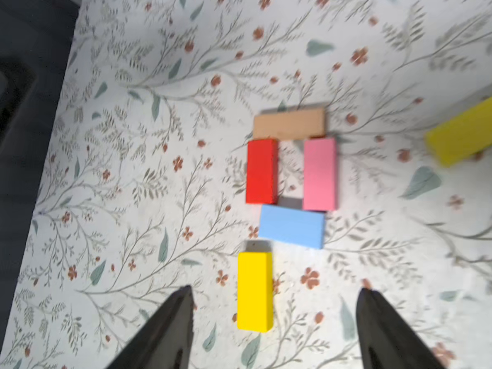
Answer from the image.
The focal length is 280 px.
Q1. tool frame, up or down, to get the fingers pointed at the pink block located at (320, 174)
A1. To aim directly at the pink block located at (320, 174), the end effector must shift, in its own frame, down.

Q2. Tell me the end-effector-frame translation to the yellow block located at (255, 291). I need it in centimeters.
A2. In the end effector's frame, the offset from the fingertips to the yellow block located at (255, 291) is 2.2 cm to the left, 13.4 cm down and 10.8 cm forward.

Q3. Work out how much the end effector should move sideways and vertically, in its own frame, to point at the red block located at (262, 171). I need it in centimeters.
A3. The sideways and vertical offset from the gripper's axis to the red block located at (262, 171) is 1.8 cm to the left and 5.7 cm down.

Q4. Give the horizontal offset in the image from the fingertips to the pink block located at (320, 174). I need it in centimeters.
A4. Looks like 3.6 cm to the right.

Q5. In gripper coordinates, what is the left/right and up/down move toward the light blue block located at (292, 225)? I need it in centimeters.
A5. Shift 1.0 cm to the right and 8.4 cm down.

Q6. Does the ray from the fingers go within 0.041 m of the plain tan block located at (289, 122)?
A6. yes

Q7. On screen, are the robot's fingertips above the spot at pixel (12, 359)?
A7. Yes.

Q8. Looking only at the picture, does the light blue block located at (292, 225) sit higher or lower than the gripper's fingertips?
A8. In the picture, the light blue block located at (292, 225) appears higher than the gripper's fingertips.

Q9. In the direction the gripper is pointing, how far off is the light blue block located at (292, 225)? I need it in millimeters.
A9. Around 134 mm to go.

